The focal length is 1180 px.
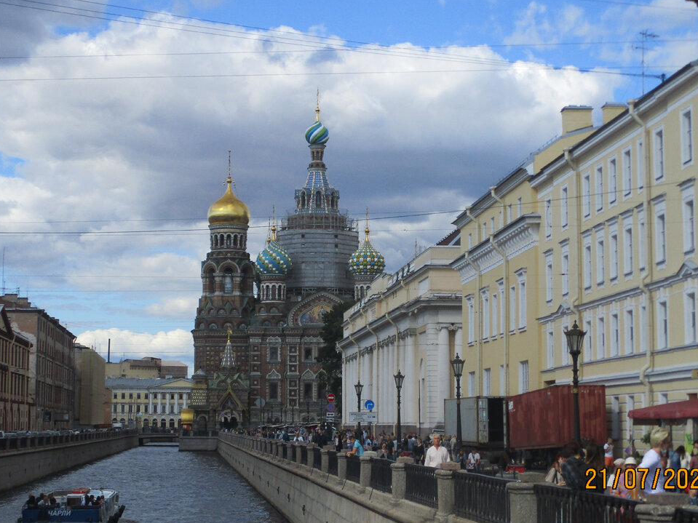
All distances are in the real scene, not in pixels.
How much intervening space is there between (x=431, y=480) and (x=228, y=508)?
98.9 ft

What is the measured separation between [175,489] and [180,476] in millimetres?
13760

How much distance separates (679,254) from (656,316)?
2.73 m

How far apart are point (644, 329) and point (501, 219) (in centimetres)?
1756

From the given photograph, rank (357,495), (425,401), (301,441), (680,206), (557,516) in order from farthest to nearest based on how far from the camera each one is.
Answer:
1. (425,401)
2. (301,441)
3. (680,206)
4. (357,495)
5. (557,516)

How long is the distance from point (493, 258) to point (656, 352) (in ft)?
61.8

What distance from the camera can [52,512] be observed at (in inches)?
1384

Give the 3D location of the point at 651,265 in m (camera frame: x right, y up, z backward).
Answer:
(8.99, -0.11, -35.12)

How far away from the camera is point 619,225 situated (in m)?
37.8

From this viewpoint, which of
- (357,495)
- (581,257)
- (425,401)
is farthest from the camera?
(425,401)

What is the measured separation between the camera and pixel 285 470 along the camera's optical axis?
145 ft

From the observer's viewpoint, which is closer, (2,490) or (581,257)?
(581,257)

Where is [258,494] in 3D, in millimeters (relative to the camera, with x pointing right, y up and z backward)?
(-4340, -11232, -56823)

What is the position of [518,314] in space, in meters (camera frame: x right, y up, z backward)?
(7.02, -2.20, -48.94)

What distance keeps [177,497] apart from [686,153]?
33087mm

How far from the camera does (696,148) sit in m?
31.6

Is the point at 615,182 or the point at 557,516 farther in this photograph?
the point at 615,182

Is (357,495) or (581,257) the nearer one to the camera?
(357,495)

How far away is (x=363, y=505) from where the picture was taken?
2503cm

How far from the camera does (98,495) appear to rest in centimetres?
3800

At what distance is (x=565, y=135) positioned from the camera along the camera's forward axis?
152 ft

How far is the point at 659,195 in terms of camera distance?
113ft

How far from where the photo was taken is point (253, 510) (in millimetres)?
47464
